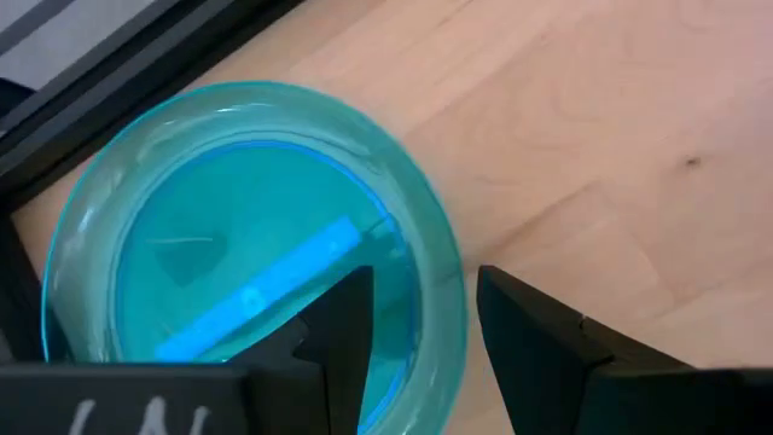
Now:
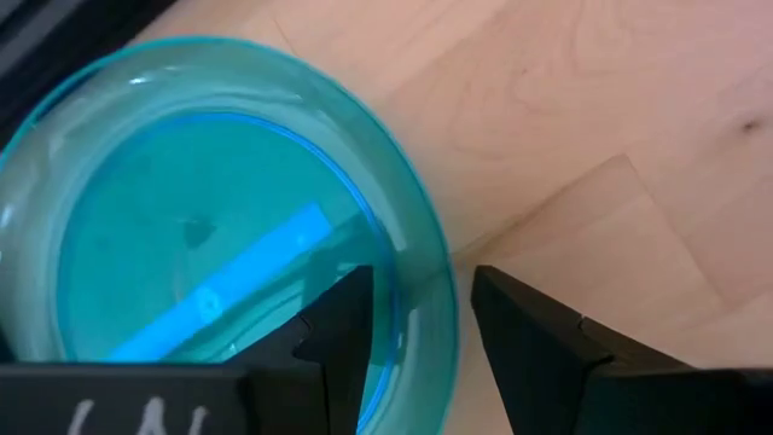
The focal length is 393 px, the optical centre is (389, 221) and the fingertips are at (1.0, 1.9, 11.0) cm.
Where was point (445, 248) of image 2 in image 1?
[458, 255]
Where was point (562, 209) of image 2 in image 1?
[550, 224]
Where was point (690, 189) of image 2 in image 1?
[645, 211]
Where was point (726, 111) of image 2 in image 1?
[674, 150]
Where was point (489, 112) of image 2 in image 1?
[491, 147]
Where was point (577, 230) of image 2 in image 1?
[562, 241]
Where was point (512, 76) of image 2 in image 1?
[509, 119]
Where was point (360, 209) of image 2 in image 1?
[385, 222]
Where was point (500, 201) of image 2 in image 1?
[501, 217]
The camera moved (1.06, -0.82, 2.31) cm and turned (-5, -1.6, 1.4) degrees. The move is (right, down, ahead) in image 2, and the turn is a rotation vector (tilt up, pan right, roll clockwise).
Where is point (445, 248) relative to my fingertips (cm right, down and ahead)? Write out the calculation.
Match in image 1: (458, 255)
Lens distortion: small
Without the rotation = (458, 255) rotated by (5, 1.6, -1.4) degrees = (470, 219)
Parallax in y = 219 − 248 = -29 px
Pixels from centre = 219 − 221 = -2 px
Depth = (focal length × move down − pixels from centre × move ahead) / parallax = (393 × (-0.82) − (-2) × 2.31) / (-29) = (-322.26 − (-4.62)) / (-29) = -317.64 / (-29) = 11.0 cm
Right of the camera = (x − centre x) × depth / focal length = (445 − 389) × 11.0 / 393 = 1.6 cm
Down from the camera = (y − centre y) × depth / focal length = (248 − 221) × 11.0 / 393 = 0.8 cm
From the fingertips = (right, down, depth) − fingertips = (1.6, 0.8, 11.0) − (1.0, 1.9, 11.0) = (0.6, -1.1, 0.0) cm
If I closed now, would that point be between the fingertips? maybe
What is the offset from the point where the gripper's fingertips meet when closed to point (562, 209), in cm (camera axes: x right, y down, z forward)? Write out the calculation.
Match in image 1: (550, 224)
Lens distortion: small
Without the rotation = (550, 224) rotated by (5, 1.6, -1.4) degrees = (563, 185)
Parallax in y = 185 − 209 = -24 px
Pixels from centre = 185 − 221 = -36 px
Depth = (focal length × move down − pixels from centre × move ahead) / parallax = (393 × (-0.82) − (-36) × 2.31) / (-24) = (-322.26 − (-83.16)) / (-24) = -239.1 / (-24) = 10.0 cm
Right of the camera = (x − centre x) × depth / focal length = (562 − 389) × 10.0 / 393 = 4.4 cm
Down from the camera = (y − centre y) × depth / focal length = (209 − 221) × 10.0 / 393 = -0.3 cm
From the fingertips = (right, down, depth) − fingertips = (4.4, -0.3, 10.0) − (1.0, 1.9, 11.0) = (3.4, -2.2, -1.0) cm
If I closed now, would that point be between the fingertips? no
